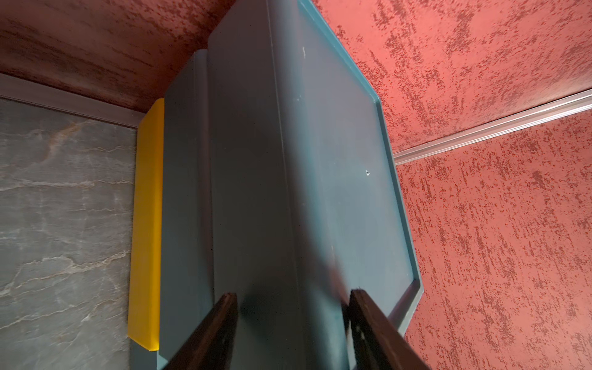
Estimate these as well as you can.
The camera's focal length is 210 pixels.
To face the yellow strip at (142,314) head-on, the hand should translate 12cm left and 8cm down.
In the gripper's forward direction, the gap from the tips to the yellow strip measures 4cm.
